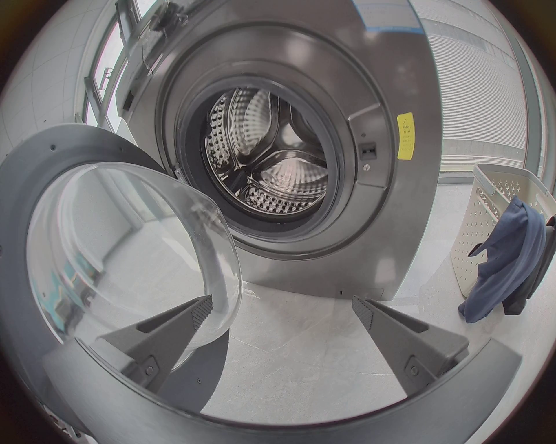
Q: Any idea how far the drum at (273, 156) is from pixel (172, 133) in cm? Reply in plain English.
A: The vector from the drum at (273, 156) to pixel (172, 133) has a length of 33.8 centimetres.
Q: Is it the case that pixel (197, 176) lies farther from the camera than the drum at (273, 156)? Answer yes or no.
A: no
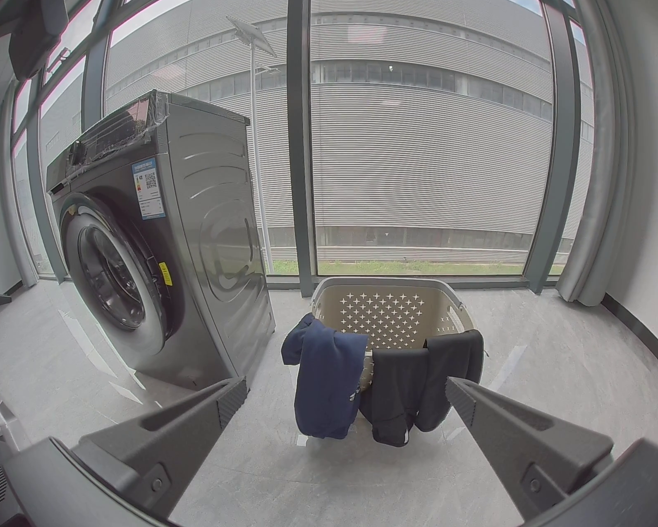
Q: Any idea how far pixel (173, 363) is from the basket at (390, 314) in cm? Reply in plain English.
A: The vector from pixel (173, 363) to the basket at (390, 314) has a length of 69.9 centimetres.
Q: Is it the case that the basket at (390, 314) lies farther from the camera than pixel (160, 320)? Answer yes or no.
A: yes
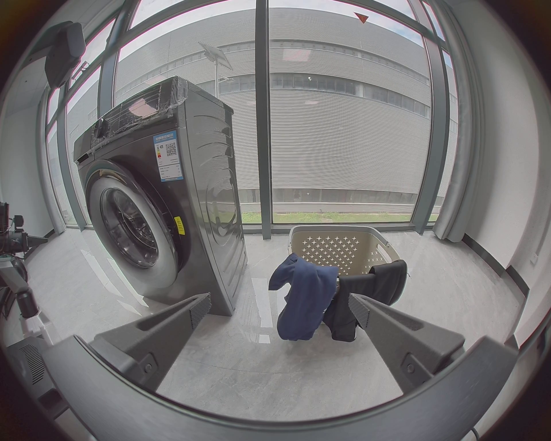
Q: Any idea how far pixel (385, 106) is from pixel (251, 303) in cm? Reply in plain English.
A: The vector from pixel (385, 106) to pixel (251, 303) has a length of 156.5 centimetres.
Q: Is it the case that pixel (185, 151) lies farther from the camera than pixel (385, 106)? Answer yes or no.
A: no
